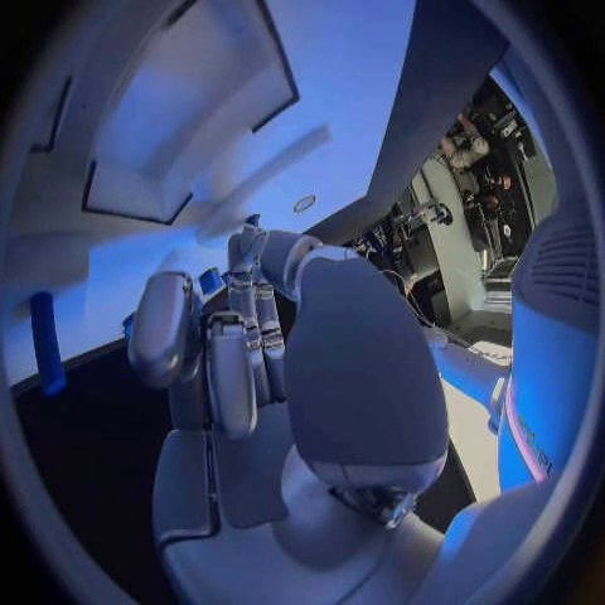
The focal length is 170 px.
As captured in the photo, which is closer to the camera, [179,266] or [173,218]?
[173,218]

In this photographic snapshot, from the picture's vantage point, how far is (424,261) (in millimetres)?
1222

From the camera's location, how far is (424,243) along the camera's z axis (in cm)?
121.5

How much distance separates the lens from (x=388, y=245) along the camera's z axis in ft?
1.825

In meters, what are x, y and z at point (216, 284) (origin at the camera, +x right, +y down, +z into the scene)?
(-0.088, -0.015, 0.168)

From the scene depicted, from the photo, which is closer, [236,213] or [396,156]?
[236,213]

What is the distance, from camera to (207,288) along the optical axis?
167 mm

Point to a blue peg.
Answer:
[47, 342]

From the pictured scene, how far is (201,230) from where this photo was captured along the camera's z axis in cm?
10.6

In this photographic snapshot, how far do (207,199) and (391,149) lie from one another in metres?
0.175

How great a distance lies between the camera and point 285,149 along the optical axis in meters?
0.083

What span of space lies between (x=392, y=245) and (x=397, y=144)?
0.475m

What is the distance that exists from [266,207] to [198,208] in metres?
0.054

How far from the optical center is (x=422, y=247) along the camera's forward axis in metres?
1.213

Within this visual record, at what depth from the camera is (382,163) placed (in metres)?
0.155

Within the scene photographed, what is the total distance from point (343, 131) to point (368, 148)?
45 mm

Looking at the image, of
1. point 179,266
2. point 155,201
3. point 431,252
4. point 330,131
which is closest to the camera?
point 155,201

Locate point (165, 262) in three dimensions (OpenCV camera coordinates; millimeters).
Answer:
(-108, -26, 111)
